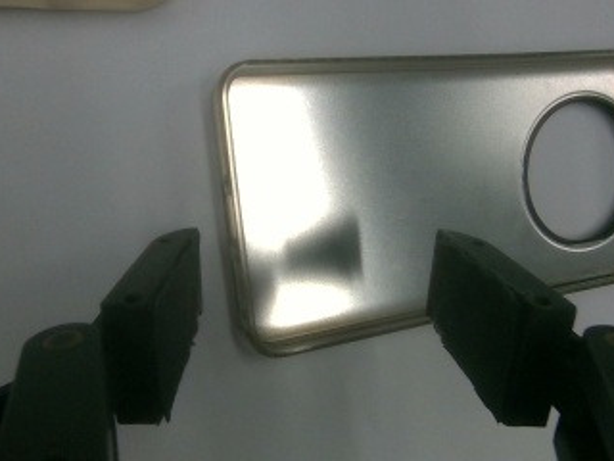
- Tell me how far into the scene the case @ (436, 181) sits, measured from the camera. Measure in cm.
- 14.2 cm.
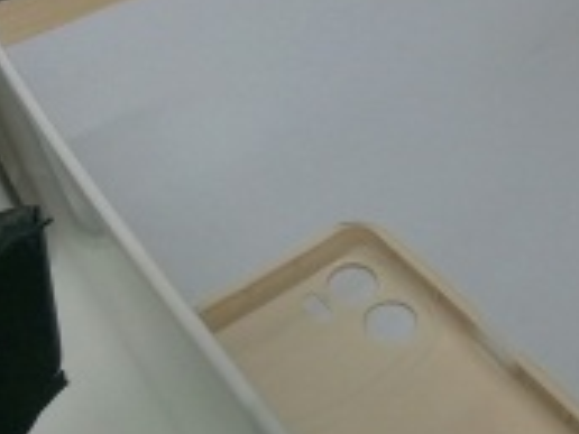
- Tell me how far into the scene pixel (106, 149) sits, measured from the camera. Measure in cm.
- 32.8 cm.
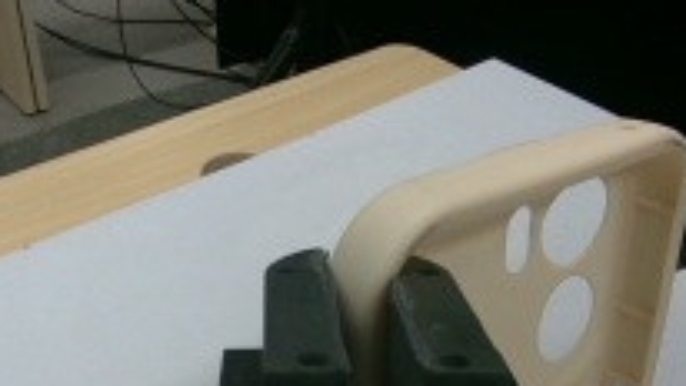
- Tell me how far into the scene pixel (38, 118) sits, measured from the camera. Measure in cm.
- 173.3 cm.
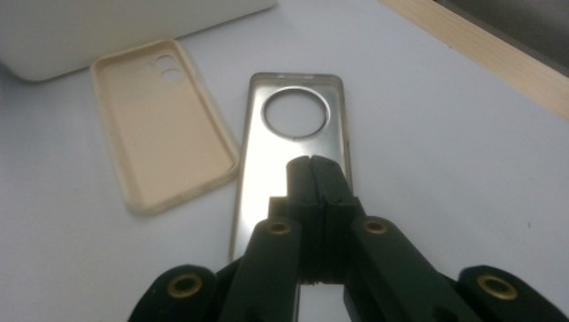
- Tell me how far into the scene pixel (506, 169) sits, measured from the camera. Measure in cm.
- 22.1 cm.
